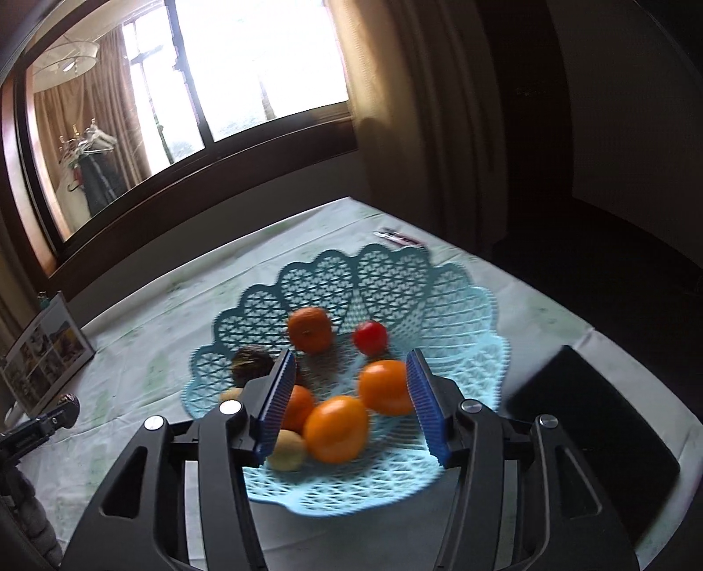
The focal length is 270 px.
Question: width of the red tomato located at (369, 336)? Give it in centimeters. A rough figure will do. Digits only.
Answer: 3

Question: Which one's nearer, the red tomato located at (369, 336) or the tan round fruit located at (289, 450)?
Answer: tan round fruit

